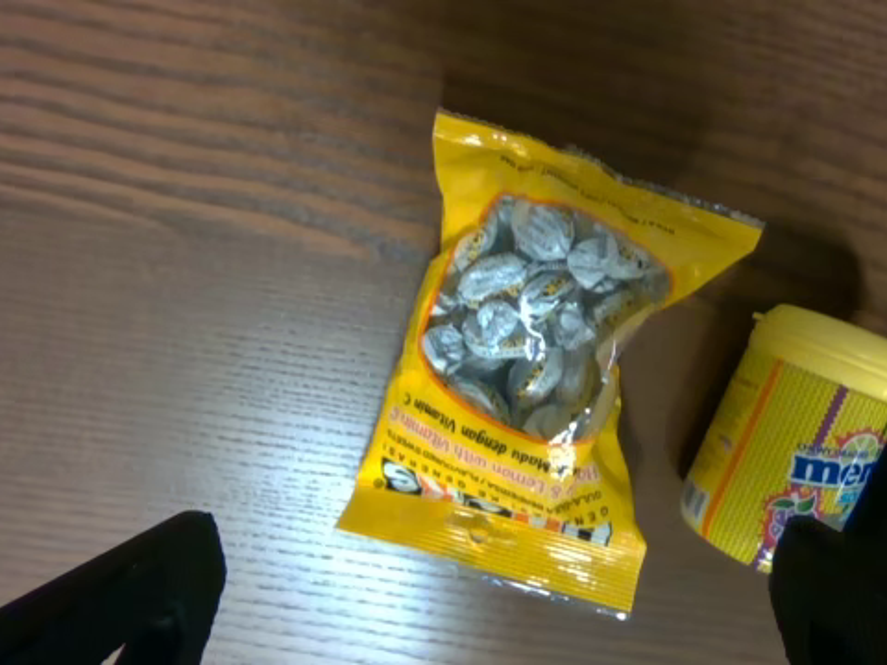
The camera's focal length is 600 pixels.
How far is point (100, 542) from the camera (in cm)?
24.3
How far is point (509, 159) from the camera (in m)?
0.197
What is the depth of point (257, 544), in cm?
24.9
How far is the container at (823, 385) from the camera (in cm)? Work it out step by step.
Physical size ≈ 9.2 cm
Edge pixels: (744, 563), (848, 324)
Size in the image = √((848 − 744)² + (563 − 324)²) = 261 px
Distance = focal length × physical size / size in the image = 600 × 9.2 / 261 = 21.1 cm
